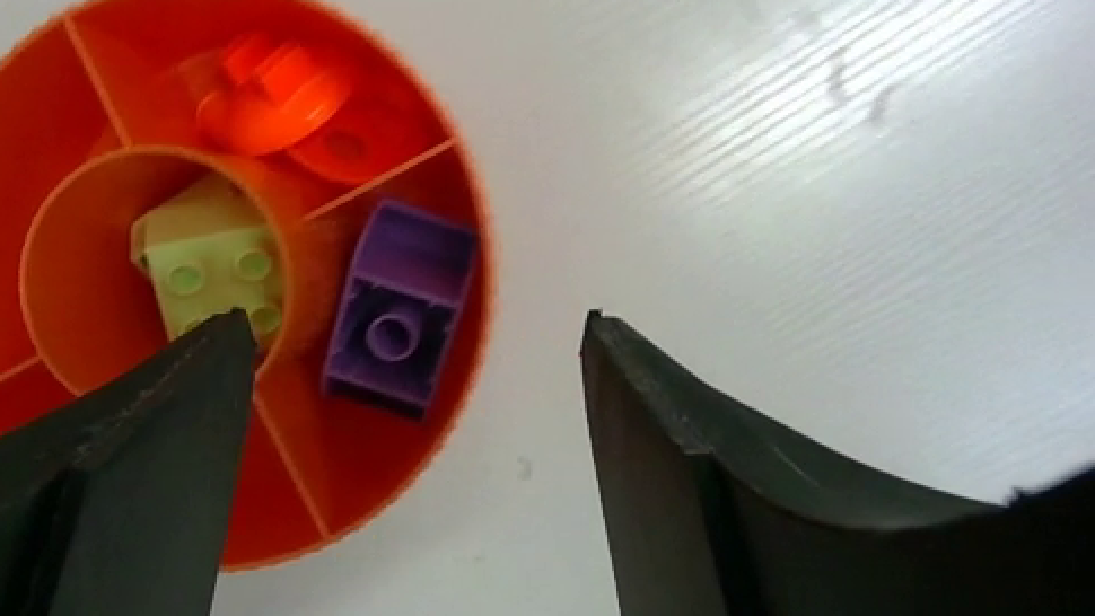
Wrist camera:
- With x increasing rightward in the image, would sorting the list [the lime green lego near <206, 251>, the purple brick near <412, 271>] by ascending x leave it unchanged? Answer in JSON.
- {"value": "yes"}
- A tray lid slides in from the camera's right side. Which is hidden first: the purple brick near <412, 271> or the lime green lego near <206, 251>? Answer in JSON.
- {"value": "the purple brick"}
